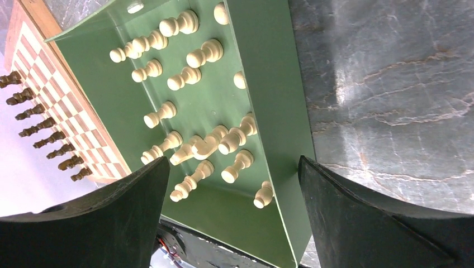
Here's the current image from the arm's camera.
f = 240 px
If the pale pawn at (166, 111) switched sides relative to the gripper, would it end up on the camera's right? Answer in JSON. -> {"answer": "yes"}
To push the board at (30, 56) off the nearer of the photo's left and right edges, which side of it do I poke, right or left? Answer in JSON. -> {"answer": "right"}
Laying a cloth over one half of the frame, left or right, which half leaves the part of the board at (30, 56) covered? Answer in JSON. -> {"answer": "left"}
